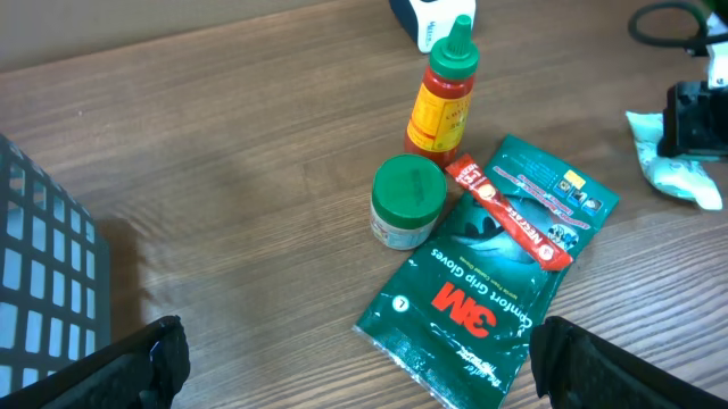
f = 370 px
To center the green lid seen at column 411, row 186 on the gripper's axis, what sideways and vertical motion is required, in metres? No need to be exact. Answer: right by 0.04 metres, down by 0.06 metres
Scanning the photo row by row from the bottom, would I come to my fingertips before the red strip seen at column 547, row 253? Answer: yes
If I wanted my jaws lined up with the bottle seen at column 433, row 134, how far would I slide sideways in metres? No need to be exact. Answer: right by 0.07 metres
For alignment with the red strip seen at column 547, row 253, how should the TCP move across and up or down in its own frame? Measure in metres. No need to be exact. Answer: right by 0.18 metres, down by 0.13 metres
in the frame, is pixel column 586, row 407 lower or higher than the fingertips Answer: lower
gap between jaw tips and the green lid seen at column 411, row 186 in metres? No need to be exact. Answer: 0.24 metres
